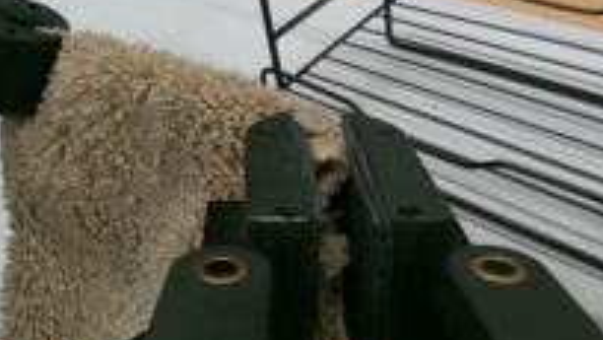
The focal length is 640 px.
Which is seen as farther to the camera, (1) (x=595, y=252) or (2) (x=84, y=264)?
(1) (x=595, y=252)

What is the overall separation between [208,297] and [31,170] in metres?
0.116

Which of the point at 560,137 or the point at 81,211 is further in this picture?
the point at 560,137

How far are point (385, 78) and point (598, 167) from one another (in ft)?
0.437

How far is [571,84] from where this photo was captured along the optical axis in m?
0.373

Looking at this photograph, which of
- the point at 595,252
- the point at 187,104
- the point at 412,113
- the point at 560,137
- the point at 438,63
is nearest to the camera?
the point at 187,104

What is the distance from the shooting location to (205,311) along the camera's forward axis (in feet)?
0.207

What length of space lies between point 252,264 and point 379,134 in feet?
0.124

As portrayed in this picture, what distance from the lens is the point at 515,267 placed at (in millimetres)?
72

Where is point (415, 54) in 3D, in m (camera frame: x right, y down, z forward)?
(0.073, -0.075, 0.415)

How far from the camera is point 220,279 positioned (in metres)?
0.068

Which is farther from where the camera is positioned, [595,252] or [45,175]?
[595,252]

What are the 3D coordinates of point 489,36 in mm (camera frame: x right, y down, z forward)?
(121, -87, 419)

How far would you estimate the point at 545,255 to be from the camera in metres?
0.290

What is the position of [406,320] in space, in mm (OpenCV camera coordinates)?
(12, 18, 80)

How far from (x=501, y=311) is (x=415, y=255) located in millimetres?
15

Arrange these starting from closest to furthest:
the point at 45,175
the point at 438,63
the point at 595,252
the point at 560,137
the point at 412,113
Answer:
the point at 45,175 → the point at 595,252 → the point at 560,137 → the point at 412,113 → the point at 438,63

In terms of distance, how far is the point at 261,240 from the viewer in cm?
7.7

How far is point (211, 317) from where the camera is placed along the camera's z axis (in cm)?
6.2

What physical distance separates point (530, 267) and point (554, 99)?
320 millimetres

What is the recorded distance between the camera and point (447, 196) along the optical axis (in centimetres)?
32.3

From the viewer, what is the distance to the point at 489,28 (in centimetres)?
42.7

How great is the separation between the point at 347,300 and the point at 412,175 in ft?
0.068
